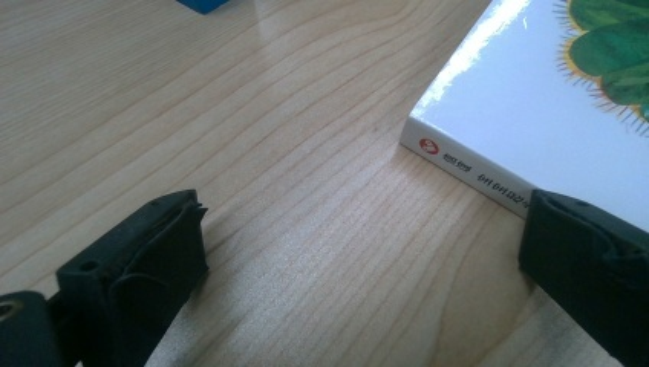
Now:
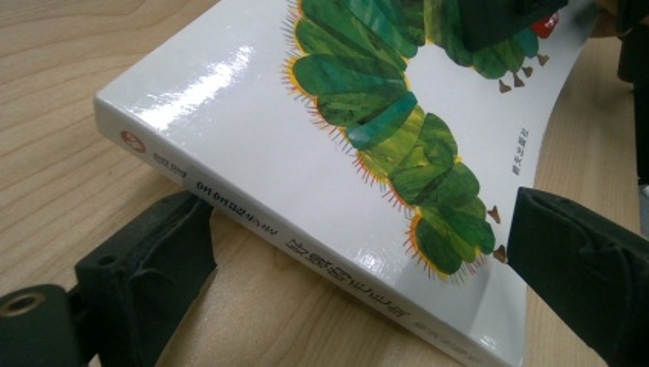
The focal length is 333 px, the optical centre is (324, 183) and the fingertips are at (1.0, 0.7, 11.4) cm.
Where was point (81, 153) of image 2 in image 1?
[351, 111]
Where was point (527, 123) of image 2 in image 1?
out of view
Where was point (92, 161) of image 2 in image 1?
[361, 118]
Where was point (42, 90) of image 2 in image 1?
[313, 59]
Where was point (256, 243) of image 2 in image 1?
[508, 218]
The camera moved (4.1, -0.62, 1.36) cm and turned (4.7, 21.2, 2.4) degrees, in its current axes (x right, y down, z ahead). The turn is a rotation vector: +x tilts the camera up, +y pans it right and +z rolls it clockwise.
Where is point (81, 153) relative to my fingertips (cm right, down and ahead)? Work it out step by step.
Same point in image 1: (351, 111)
Lens distortion: small
Corrected for the turn = (351, 111) rotated by (-4.7, -21.2, -2.4) degrees = (223, 139)
Parallax in x = 223 − 81 = 142 px
Pixels from centre = 223 − 324 = -101 px
Depth = (focal length × move right − pixels from centre × move ahead) ÷ parallax = (333 × 4.1 − (-101) × 1.36) ÷ 142 = (1365.3 − (-137.36)) ÷ 142 = 1502.66 ÷ 142 = 10.6 cm
Right of the camera = (x − centre x) × depth ÷ focal length = (81 − 324) × 10.6 ÷ 333 = -7.7 cm
Down from the camera = (y − centre y) × depth ÷ focal length = (153 − 183) × 10.6 ÷ 333 = -1.0 cm
From the fingertips = (right, down, depth) − fingertips = (-7.7, -1.0, 10.6) − (1.0, 0.7, 11.4) = (-8.7, -1.7, -0.8) cm
If I closed now, would that point be between the fingertips? no
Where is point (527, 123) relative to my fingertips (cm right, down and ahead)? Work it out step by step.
Same point in image 1: out of view, so can't triangulate
Depth by eye ≈ 13.8 cm
Right of the camera = (x − centre x) × depth ÷ focal length = (527 − 324) × 13.8 ÷ 333 = 8.4 cm
Down from the camera = (y − centre y) × depth ÷ focal length = (123 − 183) × 13.8 ÷ 333 = -2.5 cm
From the fingertips = (right, down, depth) − fingertips = (8.4, -2.5, 13.8) − (1.0, 0.7, 11.4) = (7.4, -3.2, 2.4) cm
If I closed now, would that point be between the fingertips? no
